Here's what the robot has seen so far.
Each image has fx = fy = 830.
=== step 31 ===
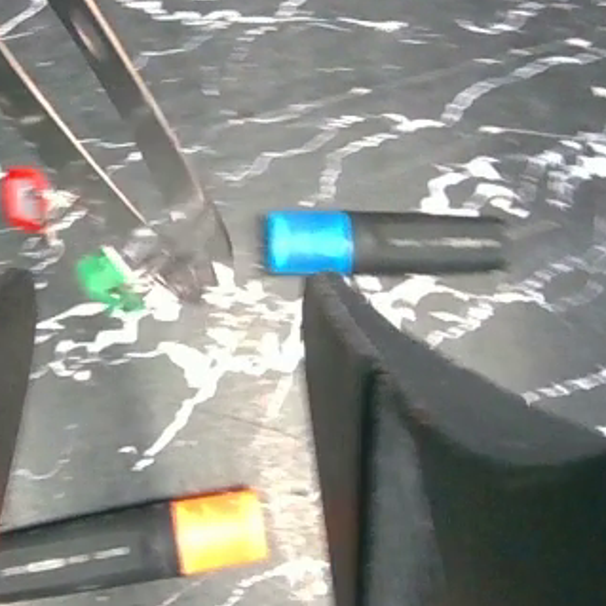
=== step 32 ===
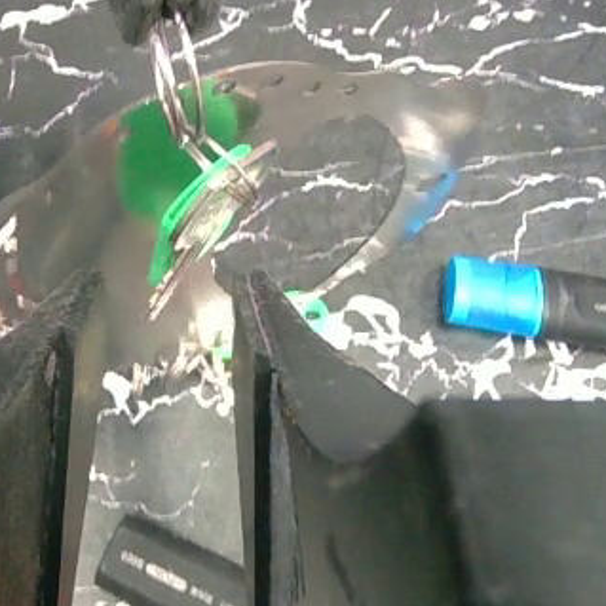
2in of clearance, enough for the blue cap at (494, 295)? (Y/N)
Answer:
Y
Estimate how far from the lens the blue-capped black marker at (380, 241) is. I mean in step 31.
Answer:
13.6in
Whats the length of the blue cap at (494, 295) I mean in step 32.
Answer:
1.4in
